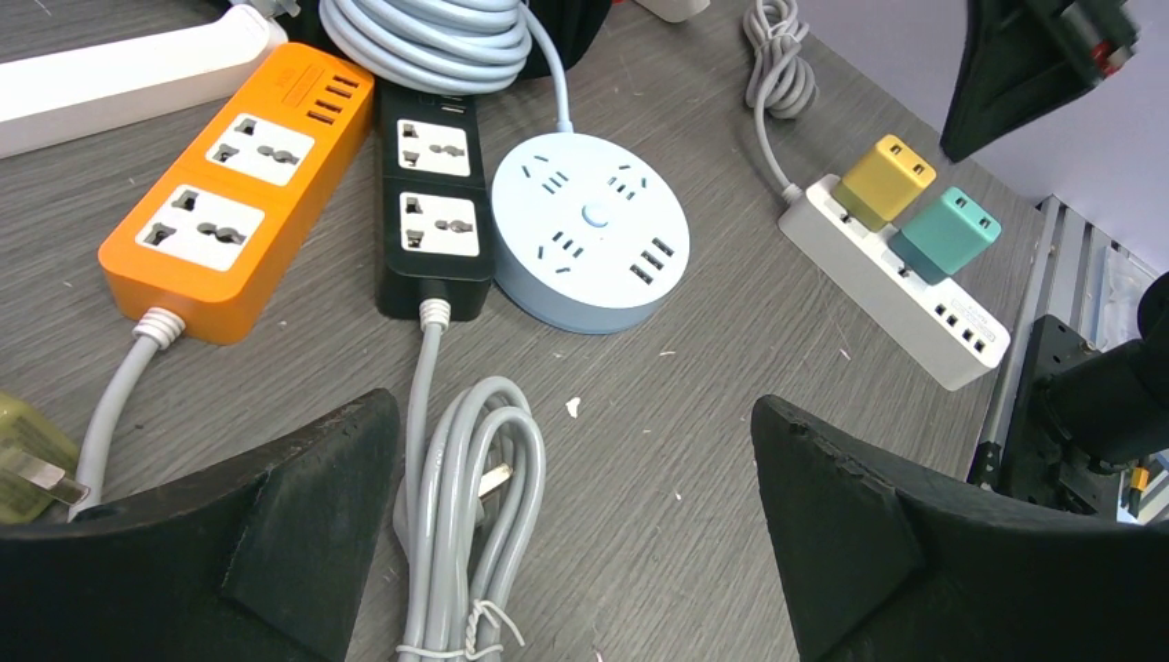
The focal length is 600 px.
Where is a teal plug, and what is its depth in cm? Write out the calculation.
Position in the image: (951, 231)
Opposite edges: (924, 210), (967, 262)
Size in pixels = sqrt((967 - 924)**2 + (262 - 210)**2) = 67 px
Real size ~ 4.1 cm
Depth = focal length * real size / size in pixels = 600 * 4.1 / 67 = 36.7 cm
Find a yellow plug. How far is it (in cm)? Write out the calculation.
Position in the image: (891, 175)
Opposite edges: (860, 159), (906, 206)
Size in pixels = sqrt((906 - 860)**2 + (206 - 159)**2) = 66 px
Real size ~ 4.1 cm
Depth = focal length * real size / size in pixels = 600 * 4.1 / 66 = 37.3 cm
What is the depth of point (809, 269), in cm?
39.4
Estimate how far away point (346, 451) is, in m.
0.12
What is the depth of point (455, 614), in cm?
18.0
